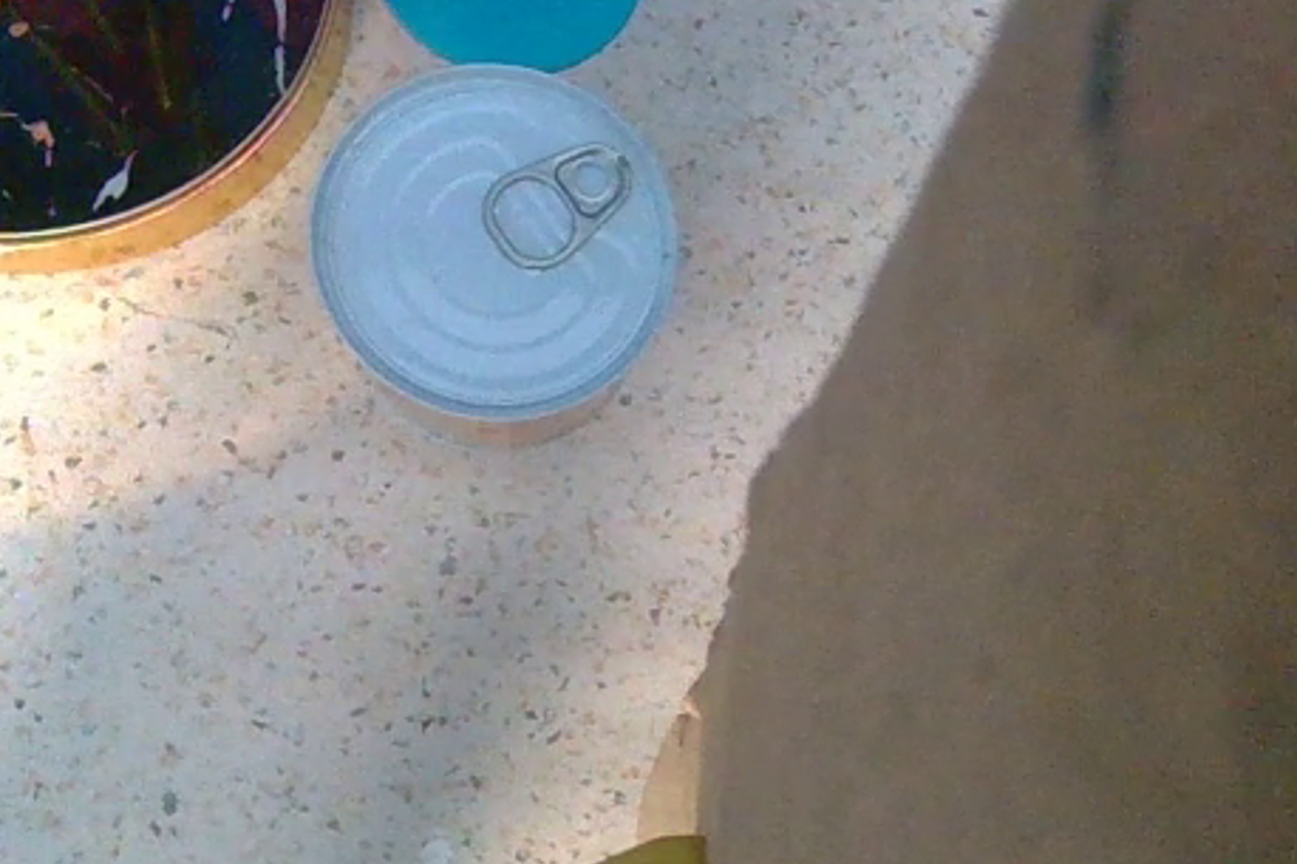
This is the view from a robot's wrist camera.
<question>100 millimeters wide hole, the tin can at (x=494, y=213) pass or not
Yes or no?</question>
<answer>yes</answer>
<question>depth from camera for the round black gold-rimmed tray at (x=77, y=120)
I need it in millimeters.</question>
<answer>Roughly 251 millimeters from the viewpoint.</answer>
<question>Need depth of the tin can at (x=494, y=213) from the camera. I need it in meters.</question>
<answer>The camera is 0.229 meters from the tin can at (x=494, y=213).</answer>
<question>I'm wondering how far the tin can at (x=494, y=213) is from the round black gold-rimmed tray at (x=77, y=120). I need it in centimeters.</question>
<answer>10.7 centimeters or so.</answer>
